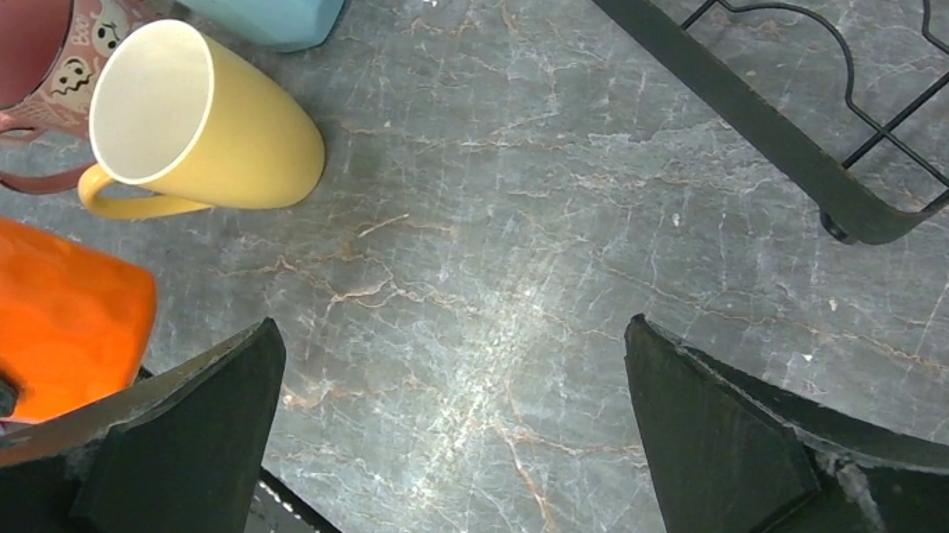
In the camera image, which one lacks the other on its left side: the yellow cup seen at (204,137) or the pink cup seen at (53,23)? the pink cup
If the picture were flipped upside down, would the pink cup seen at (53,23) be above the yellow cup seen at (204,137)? no
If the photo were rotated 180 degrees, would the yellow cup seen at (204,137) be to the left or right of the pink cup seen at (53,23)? left
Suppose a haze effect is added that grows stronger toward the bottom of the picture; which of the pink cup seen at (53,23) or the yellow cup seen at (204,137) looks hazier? the yellow cup
